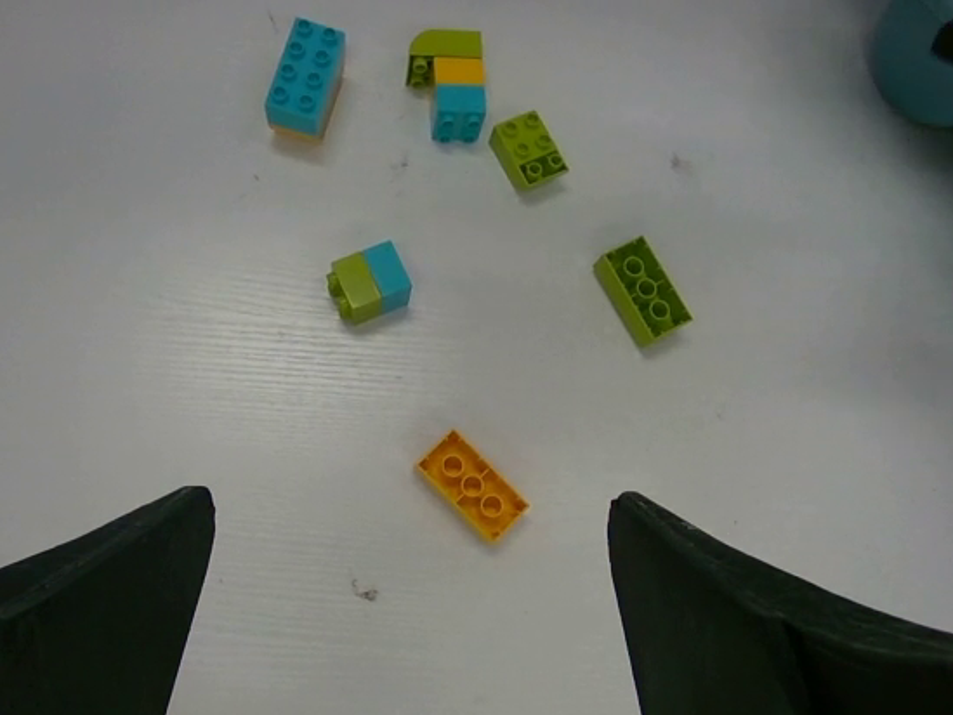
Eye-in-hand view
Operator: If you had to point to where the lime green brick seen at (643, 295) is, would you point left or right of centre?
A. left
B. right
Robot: B. right
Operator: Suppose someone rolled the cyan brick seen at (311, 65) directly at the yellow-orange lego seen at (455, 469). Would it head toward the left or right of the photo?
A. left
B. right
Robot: B. right
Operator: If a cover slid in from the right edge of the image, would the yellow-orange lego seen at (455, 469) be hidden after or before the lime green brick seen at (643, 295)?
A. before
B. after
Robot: B. after
